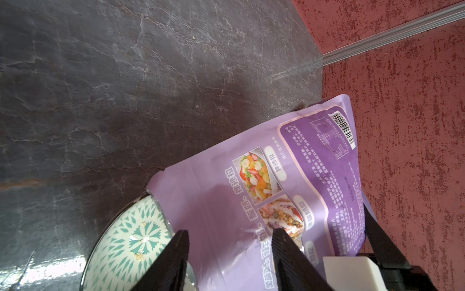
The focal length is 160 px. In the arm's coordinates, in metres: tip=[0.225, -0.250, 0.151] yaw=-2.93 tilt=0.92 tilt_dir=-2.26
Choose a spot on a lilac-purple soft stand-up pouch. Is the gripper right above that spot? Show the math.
Lilac-purple soft stand-up pouch: at (280, 176)
Spot straight below the gripper: (197, 221)
Error right in the picture ≈ 0.059 m
Error up in the picture ≈ 0.027 m
Picture right, in the arm's axes = (cos(yaw), sin(yaw)) = (cos(-2.93), sin(-2.93)) = (-0.978, -0.210)
Picture up, in the arm's axes = (-sin(yaw), cos(yaw)) = (0.210, -0.978)
Move = error right × picture right + error up × picture up = 0.059 × (-0.978, -0.210) + 0.027 × (0.210, -0.978) = (-0.052, -0.039) m
New position = tip + move = (0.225, -0.250) + (-0.052, -0.039) = (0.173, -0.289) m
Distance to move = √((-0.052)² + (-0.039)²) = 0.065 m
Lined up (within 0.02 m)? 0.065 ≥ 0.02, so no
